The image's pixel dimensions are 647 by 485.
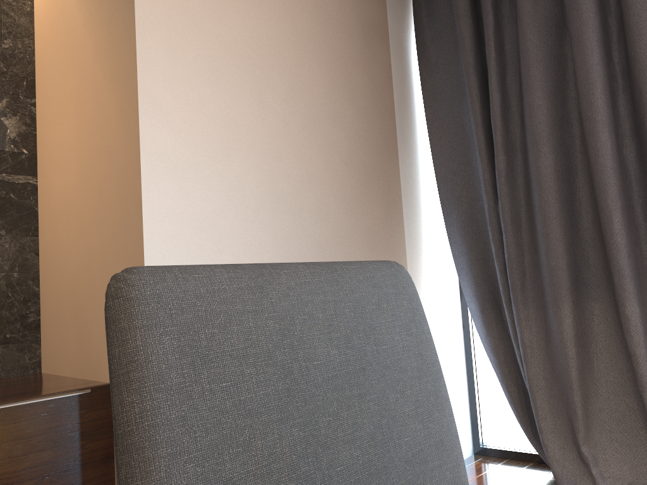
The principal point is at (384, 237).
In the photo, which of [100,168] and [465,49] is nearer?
[100,168]

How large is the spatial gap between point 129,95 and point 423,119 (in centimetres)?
161

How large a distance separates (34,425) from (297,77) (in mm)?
1507

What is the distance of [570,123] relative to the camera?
8.25ft

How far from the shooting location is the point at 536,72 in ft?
8.26

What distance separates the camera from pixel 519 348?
101 inches

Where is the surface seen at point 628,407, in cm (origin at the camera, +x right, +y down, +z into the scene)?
(98, 68, 223)

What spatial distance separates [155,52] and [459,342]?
2.04 metres

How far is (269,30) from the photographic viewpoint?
2.16 m

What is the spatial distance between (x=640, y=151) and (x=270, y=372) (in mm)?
2251

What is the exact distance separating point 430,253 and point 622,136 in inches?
41.8

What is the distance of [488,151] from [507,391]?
1.17 meters

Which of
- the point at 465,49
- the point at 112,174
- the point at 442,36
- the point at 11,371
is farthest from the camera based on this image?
the point at 442,36

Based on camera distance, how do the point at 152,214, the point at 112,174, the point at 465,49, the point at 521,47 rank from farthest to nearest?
the point at 465,49
the point at 521,47
the point at 112,174
the point at 152,214

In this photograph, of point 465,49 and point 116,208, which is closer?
point 116,208

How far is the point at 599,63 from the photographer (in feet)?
7.69

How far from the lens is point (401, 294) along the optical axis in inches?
25.8

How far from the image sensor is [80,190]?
2.00 meters

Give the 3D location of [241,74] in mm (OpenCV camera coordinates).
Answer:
(-521, -589, 2018)

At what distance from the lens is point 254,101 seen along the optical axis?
205 centimetres

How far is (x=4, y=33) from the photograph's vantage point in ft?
7.56

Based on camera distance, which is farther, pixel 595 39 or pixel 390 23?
pixel 390 23

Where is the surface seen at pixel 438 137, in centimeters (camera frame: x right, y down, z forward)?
(28, -53, 295)
